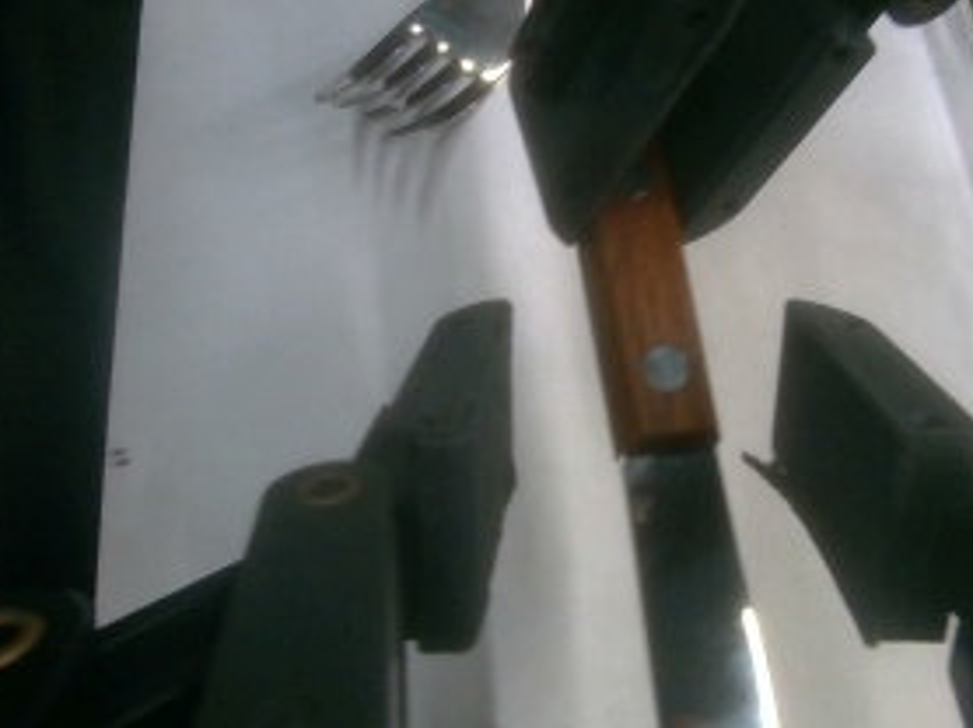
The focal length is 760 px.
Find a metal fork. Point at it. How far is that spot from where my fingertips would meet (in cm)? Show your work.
Where the fingertips would meet: pixel (636, 367), depth ≈ 11.2 cm
Metal fork: pixel (435, 47), depth ≈ 16.6 cm
Forward = object depth - fingertip depth = 16.6 - 11.2 = 5.4 cm
Right of the fingertips ≈ -3.9 cm
Down from the fingertips ≈ -6.6 cm
Distance = √(forward² + right² + down²) = √(5.4² + (-3.9)² + (-6.6)²) = 9.4 cm
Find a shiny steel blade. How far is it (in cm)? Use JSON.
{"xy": [694, 607], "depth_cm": 8.7}
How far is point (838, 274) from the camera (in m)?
0.193
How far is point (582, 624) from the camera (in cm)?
13.9
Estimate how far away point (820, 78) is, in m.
0.089
